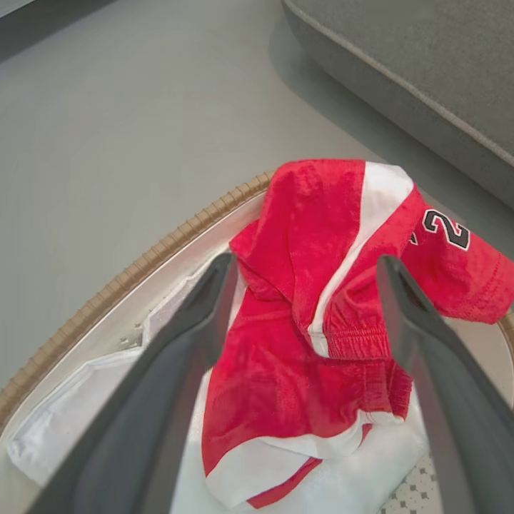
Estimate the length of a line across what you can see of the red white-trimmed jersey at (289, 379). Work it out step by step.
True span ≈ 23.7 cm
Endpoints: (209, 487), (423, 199)
Span in pixels = √((423 - 209)² + (487 - 199)²) = 359 px
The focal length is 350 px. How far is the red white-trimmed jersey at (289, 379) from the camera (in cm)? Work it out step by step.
Depth = focal length × true span / span in pixels = 350 × 23.7 / 359 = 23.1 cm
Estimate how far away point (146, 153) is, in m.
0.401
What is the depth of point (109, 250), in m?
0.356
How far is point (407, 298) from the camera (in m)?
0.089
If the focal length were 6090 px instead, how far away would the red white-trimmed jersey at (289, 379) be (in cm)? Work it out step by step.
Depth = focal length × true span / span in pixels = 6090 × 23.7 / 359 = 402.0 cm
